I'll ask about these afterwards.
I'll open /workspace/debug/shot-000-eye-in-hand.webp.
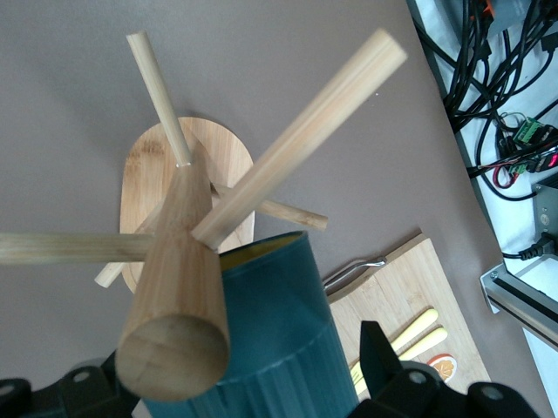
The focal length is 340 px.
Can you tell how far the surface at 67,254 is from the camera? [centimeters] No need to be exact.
Roughly 10cm
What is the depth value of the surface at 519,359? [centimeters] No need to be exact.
Roughly 57cm
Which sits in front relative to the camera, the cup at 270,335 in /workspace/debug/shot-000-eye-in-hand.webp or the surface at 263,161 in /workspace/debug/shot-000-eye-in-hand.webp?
The surface at 263,161 in /workspace/debug/shot-000-eye-in-hand.webp
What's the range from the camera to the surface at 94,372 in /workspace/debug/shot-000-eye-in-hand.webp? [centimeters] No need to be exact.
Roughly 11cm
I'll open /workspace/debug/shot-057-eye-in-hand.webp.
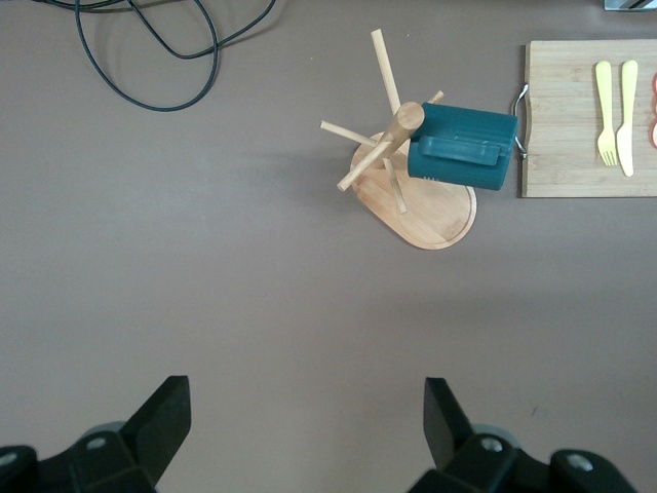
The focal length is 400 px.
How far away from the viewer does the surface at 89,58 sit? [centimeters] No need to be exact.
Roughly 62cm
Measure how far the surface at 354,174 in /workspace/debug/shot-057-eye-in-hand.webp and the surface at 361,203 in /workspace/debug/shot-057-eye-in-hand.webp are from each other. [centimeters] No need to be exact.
Roughly 19cm
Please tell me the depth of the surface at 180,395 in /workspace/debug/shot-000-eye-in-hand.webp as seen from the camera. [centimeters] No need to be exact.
Roughly 8cm
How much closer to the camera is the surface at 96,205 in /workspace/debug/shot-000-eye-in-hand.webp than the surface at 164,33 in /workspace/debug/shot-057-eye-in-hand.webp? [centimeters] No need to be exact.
29cm
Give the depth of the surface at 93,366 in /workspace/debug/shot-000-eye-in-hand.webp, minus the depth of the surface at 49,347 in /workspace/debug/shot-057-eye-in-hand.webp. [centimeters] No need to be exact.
-55cm
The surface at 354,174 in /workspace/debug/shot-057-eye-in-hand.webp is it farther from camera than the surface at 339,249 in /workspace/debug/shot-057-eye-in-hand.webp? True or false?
False
